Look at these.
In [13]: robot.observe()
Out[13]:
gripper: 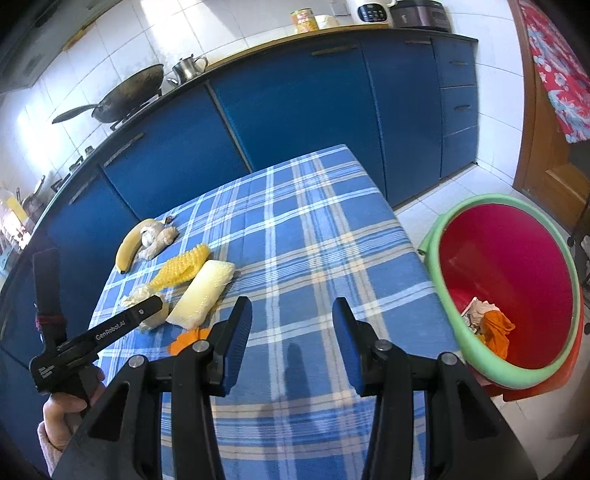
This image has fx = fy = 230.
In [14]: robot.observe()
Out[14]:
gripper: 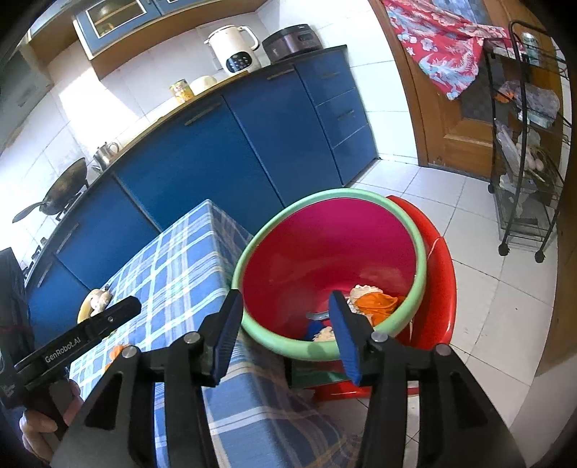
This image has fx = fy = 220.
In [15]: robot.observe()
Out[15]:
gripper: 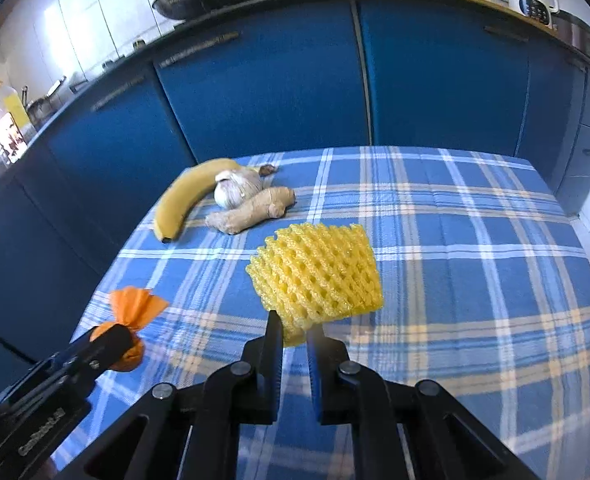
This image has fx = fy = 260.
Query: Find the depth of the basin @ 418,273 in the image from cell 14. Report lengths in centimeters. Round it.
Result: 20 cm
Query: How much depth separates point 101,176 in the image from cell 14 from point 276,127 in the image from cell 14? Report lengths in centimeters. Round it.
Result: 33 cm
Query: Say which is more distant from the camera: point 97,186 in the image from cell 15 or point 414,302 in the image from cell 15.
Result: point 97,186 in the image from cell 15
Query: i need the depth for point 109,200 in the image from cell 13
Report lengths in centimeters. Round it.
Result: 51 cm
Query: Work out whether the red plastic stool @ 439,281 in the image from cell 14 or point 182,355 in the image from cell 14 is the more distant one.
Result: the red plastic stool @ 439,281 in the image from cell 14
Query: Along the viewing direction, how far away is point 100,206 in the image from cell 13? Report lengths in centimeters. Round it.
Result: 50 cm
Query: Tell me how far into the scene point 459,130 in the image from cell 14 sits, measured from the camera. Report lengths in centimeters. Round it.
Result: 75 cm
